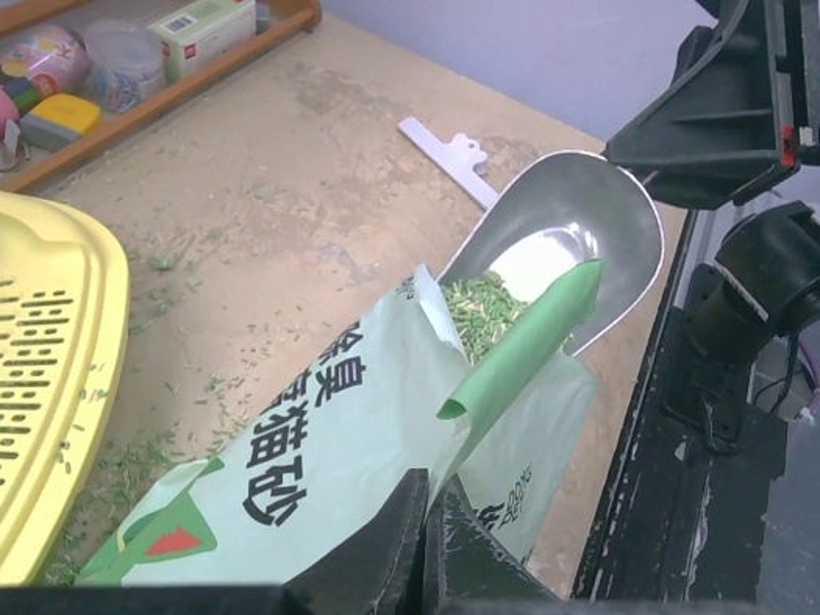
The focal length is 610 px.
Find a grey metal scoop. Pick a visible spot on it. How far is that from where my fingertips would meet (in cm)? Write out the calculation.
Where the fingertips would meet: pixel (431, 482), depth ~ 14.8 cm
Grey metal scoop: pixel (574, 209), depth ~ 30.1 cm
Forward = object depth - fingertip depth = 30.1 - 14.8 = 15.3 cm
Right of the fingertips ~ 6.2 cm
Down from the fingertips ~ -10.9 cm
Total distance = sqrt(forward**2 + right**2 + down**2) = sqrt(15.3**2 + 6.2**2 + (-10.9)**2) = 19.8 cm
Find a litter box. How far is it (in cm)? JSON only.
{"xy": [42, 344], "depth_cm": 31.2}
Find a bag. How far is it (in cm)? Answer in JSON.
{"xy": [255, 514], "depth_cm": 21.9}
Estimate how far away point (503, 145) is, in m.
0.662
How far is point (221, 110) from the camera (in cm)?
58.2
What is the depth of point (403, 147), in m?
0.619
